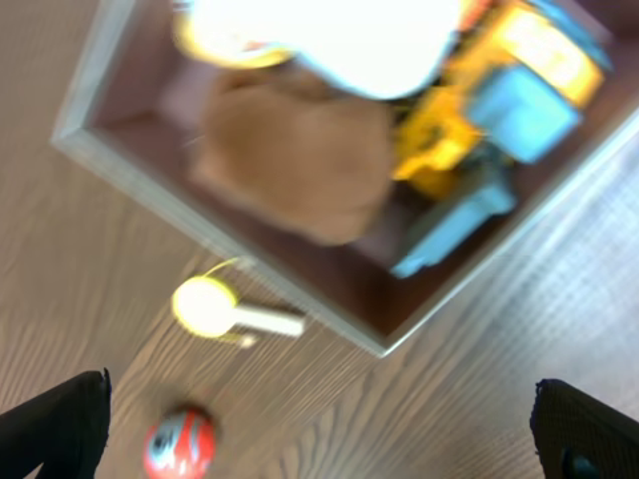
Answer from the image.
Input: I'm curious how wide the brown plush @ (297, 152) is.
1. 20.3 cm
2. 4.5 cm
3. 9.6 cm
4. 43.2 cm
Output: 3
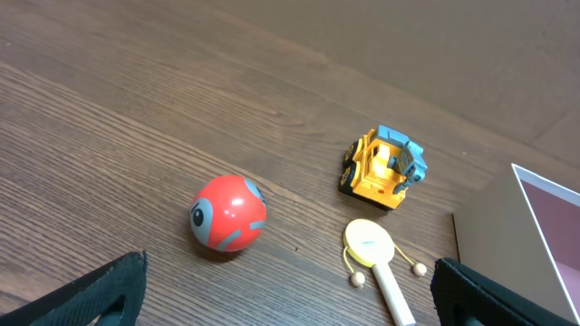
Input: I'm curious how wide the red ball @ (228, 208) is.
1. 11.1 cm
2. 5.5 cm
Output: 2
